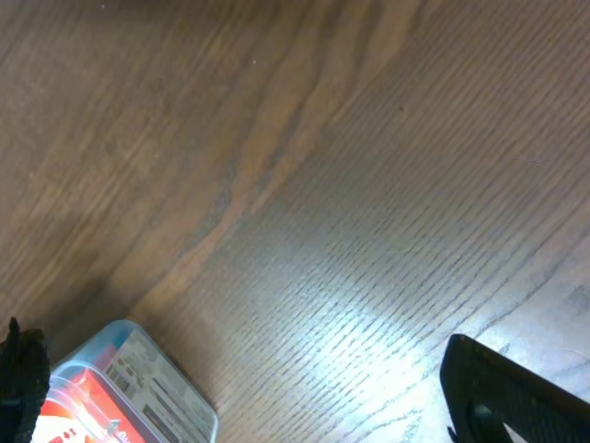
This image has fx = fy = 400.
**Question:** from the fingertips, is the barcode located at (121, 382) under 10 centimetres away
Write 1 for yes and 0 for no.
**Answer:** 0

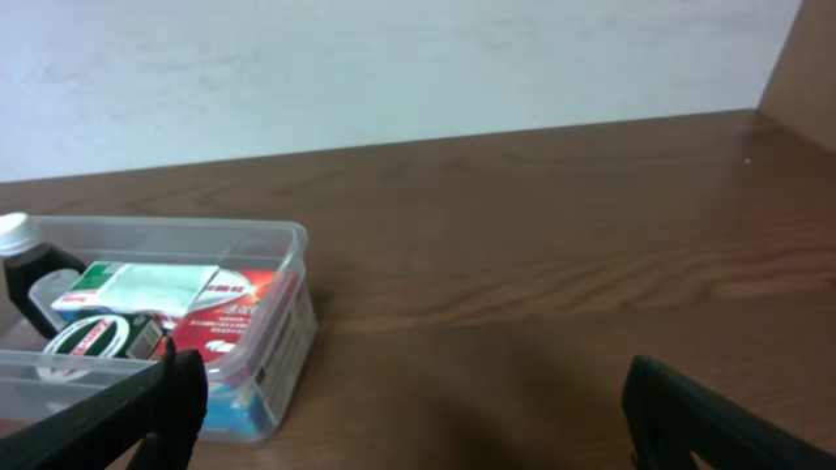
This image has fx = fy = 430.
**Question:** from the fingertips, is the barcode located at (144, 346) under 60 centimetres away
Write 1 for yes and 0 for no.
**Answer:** 1

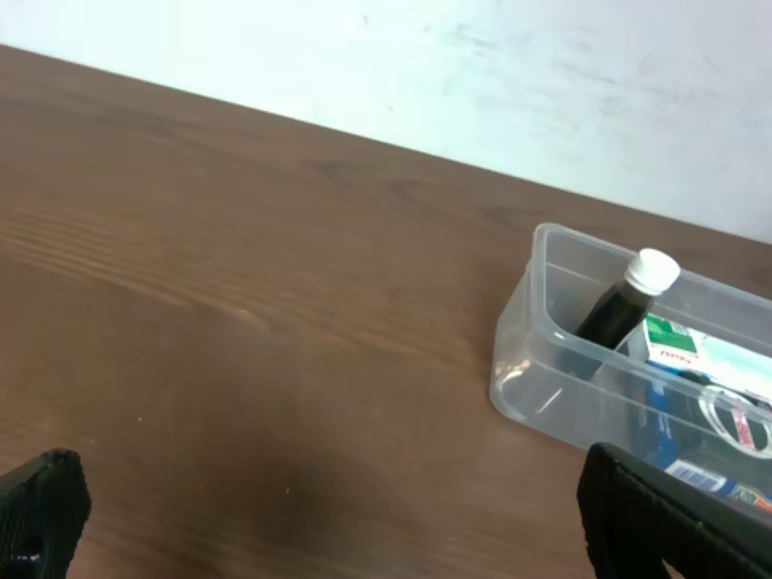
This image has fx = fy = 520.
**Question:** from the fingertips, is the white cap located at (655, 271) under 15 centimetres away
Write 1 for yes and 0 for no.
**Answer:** 0

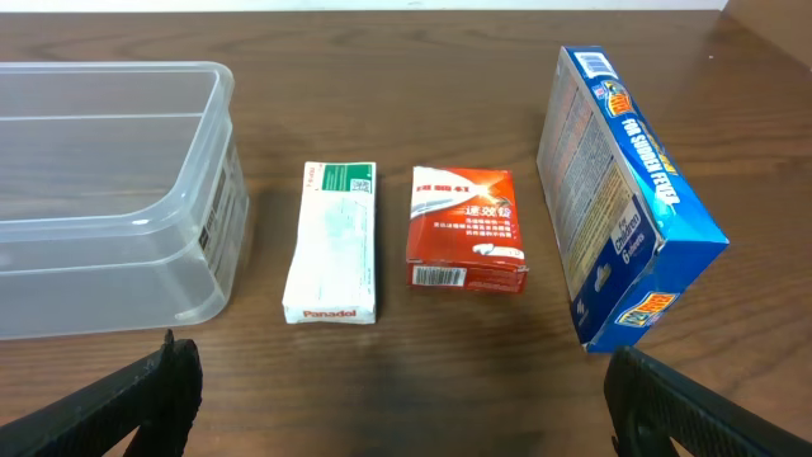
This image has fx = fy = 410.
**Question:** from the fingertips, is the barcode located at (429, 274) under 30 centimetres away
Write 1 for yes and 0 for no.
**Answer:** 1

